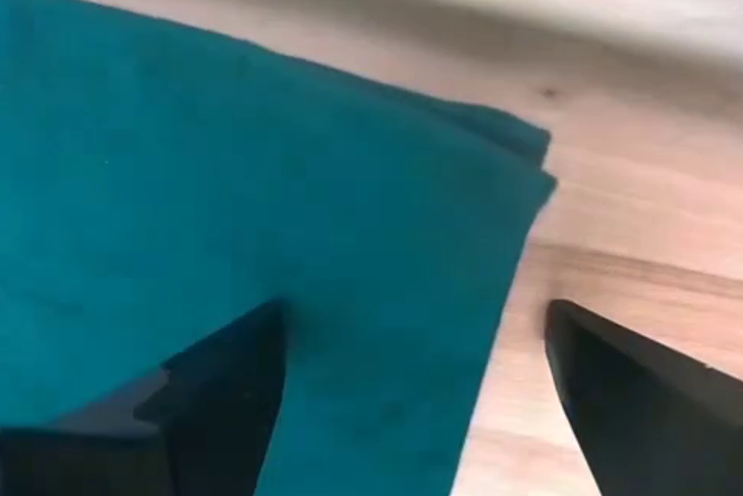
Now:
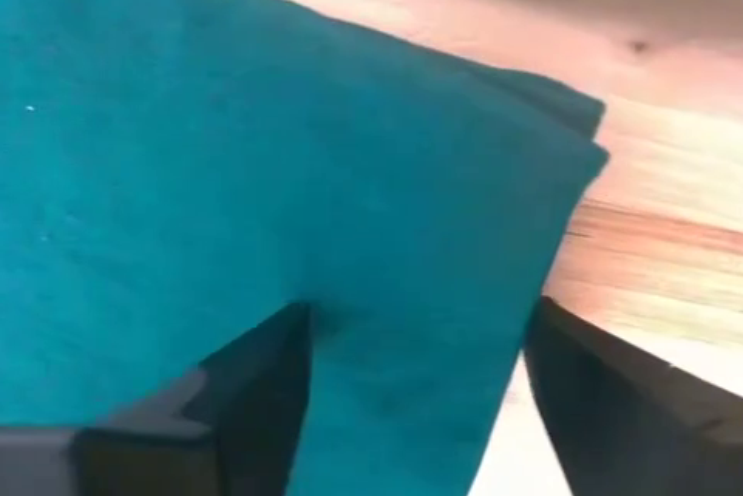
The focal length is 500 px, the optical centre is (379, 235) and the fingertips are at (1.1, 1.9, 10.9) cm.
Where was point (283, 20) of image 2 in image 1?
[234, 60]
